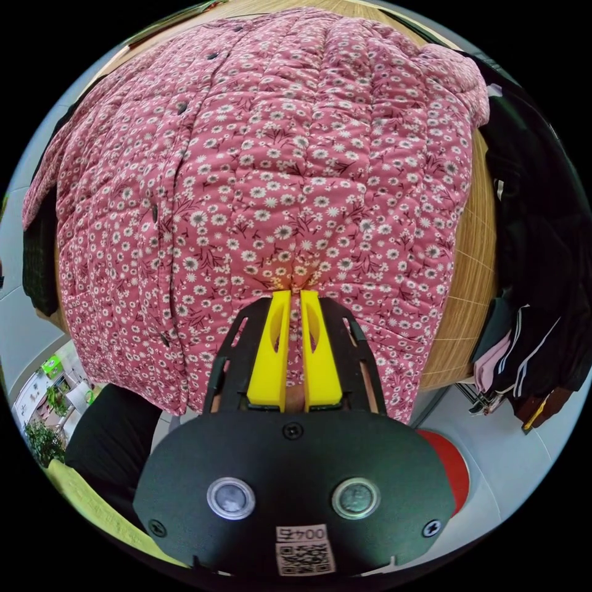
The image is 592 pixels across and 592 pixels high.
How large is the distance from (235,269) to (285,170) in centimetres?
8.5

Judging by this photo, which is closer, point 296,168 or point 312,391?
point 312,391

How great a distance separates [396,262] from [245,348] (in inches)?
5.36

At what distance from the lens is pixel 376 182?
0.363 feet

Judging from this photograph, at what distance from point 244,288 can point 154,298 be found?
0.09 metres

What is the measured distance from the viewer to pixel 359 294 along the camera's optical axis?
0.488 feet

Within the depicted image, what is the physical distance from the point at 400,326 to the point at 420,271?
0.186 ft

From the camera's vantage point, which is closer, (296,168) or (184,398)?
(296,168)

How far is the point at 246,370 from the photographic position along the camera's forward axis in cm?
6.9

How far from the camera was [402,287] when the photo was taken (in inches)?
5.57

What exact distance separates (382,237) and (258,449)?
0.15 metres

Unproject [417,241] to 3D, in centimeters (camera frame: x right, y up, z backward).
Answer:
(10.4, 5.3, -12.1)

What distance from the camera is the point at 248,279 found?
13.4 centimetres

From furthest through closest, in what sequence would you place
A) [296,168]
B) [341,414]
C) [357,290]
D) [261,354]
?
[357,290] → [296,168] → [261,354] → [341,414]

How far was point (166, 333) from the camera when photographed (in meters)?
0.14

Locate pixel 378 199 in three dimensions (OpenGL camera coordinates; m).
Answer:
(0.066, 0.084, -0.116)

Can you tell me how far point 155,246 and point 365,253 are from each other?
0.593ft

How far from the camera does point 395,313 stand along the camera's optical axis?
0.15 m

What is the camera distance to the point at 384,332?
15.8 cm

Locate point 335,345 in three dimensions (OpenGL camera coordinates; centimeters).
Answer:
(1.8, -2.1, -8.0)

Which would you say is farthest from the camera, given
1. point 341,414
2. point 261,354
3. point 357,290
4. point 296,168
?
point 357,290

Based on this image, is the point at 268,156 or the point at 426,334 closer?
the point at 268,156

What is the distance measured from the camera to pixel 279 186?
10.7cm
